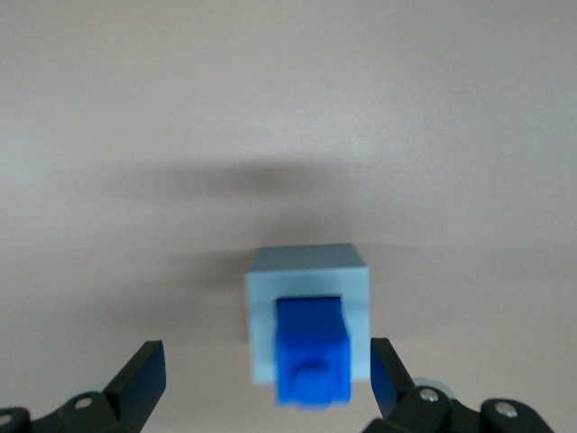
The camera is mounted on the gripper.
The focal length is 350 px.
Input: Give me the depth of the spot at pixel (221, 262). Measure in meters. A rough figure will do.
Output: Somewhere near 0.34 m.
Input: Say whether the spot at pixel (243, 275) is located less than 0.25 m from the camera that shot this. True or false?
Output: False
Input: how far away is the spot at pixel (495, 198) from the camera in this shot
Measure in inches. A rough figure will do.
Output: Approximately 13 in.
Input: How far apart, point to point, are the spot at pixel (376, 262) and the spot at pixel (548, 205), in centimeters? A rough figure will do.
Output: Looks like 17 cm.
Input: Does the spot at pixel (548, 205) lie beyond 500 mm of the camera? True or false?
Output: False
